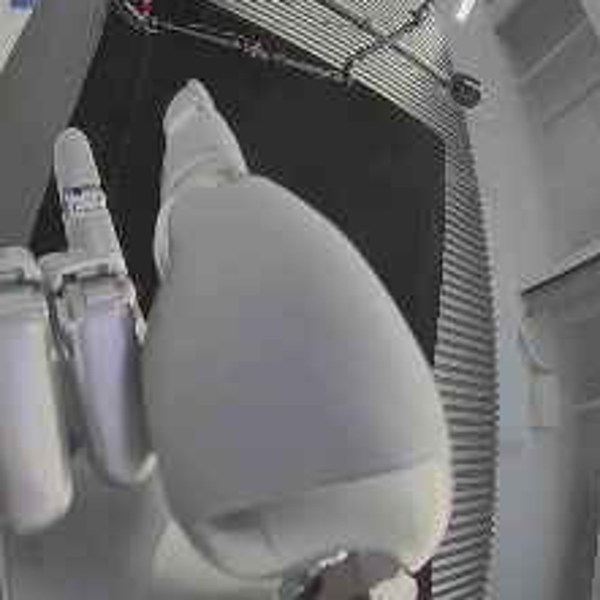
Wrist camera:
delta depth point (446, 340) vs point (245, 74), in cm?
~28.9 cm
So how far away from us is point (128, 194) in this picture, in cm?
~74.0 cm
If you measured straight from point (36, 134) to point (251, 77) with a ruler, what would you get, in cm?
~65.7 cm
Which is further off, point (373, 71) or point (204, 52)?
Point (373, 71)
